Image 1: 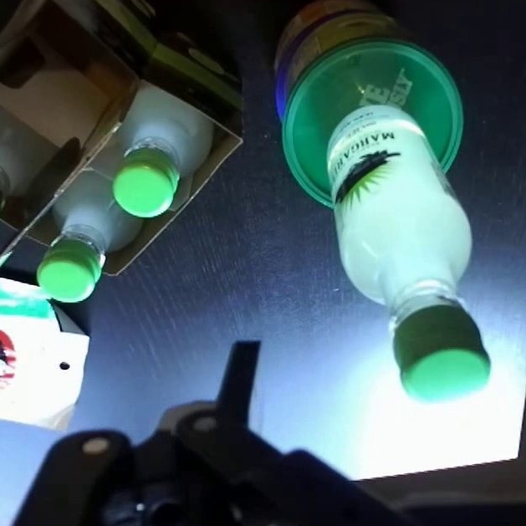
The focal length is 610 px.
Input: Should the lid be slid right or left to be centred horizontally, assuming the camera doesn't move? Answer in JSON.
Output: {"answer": "left"}
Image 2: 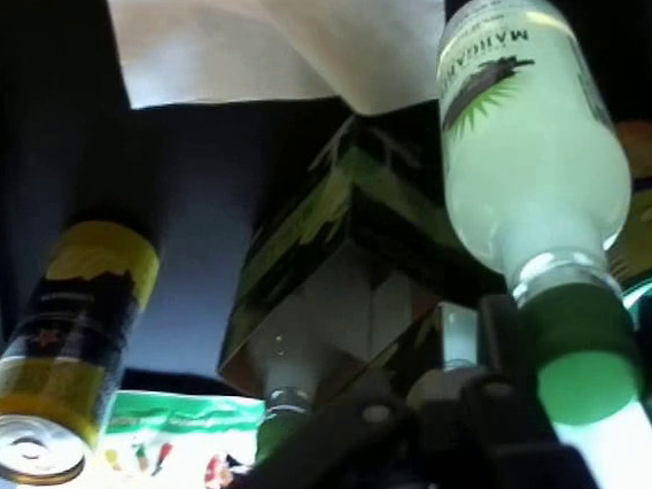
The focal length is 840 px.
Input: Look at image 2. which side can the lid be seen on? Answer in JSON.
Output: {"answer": "right"}
